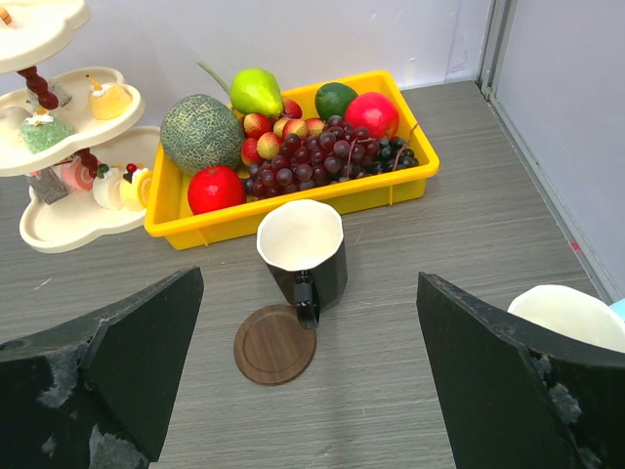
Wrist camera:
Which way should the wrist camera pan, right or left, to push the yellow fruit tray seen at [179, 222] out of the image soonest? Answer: Right
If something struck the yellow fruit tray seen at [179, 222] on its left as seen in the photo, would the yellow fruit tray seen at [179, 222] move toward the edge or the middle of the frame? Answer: The middle
